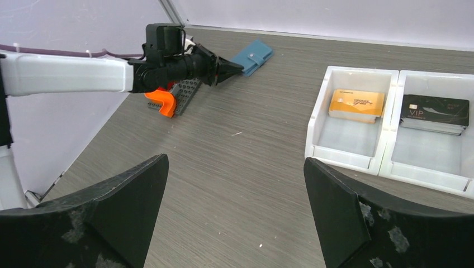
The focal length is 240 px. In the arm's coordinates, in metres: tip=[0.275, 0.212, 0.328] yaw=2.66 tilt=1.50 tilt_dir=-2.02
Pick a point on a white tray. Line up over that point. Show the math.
White tray: at (346, 159)
Going straight down, the gripper lands at: (298, 250)
Error right in the image ≈ 0.102 m
Error up in the image ≈ 0.129 m
Image right, in the arm's axes = (cos(yaw), sin(yaw)) = (cos(2.66), sin(2.66)) = (-0.886, 0.463)
Image up, in the arm's axes = (-sin(yaw), cos(yaw)) = (-0.463, -0.886)
Move = error right × image right + error up × image up = 0.102 × (-0.886, 0.463) + 0.129 × (-0.463, -0.886) = (-0.150, -0.067) m
Target = tip + move = (0.275, 0.212) + (-0.150, -0.067) = (0.125, 0.145) m
Length of the move = √((-0.150)² + (-0.067)²) = 0.164 m
Lined up already (within 0.02 m)? 0.164 ≥ 0.02, so no
